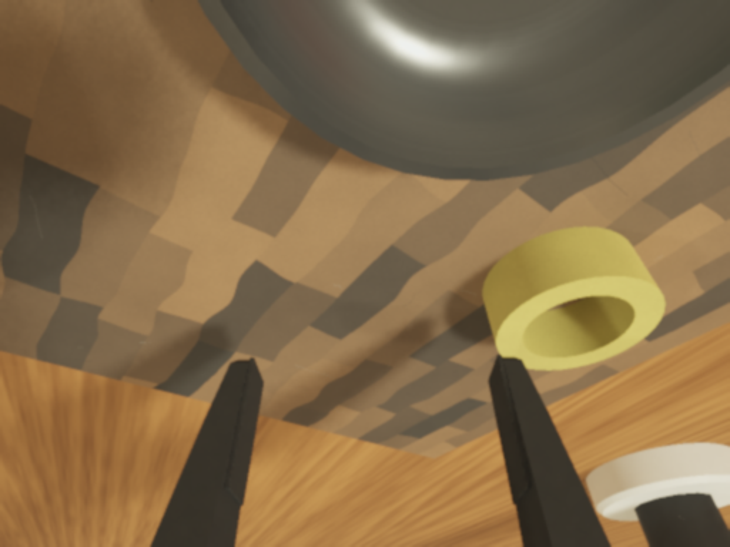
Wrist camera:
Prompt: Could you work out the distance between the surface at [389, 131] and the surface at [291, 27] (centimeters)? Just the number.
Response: 2.4

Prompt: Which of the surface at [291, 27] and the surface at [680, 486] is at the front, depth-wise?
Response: surface at [291, 27]

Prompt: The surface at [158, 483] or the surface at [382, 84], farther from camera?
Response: surface at [158, 483]

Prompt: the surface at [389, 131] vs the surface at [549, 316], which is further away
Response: surface at [549, 316]

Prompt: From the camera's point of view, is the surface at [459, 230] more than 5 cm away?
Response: yes

